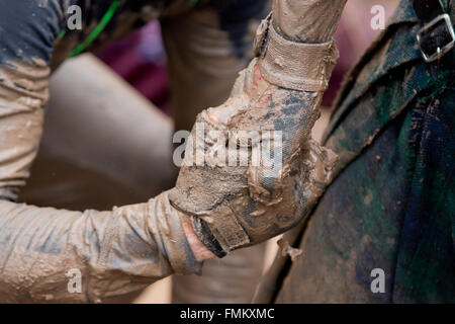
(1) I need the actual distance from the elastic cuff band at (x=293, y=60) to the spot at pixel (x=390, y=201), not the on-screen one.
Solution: 10.4 inches.
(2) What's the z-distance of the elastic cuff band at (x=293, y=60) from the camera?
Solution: 39.3 inches.
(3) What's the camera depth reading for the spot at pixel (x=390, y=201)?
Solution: 46.1 inches.
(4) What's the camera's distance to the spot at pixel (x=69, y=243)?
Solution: 42.3 inches.
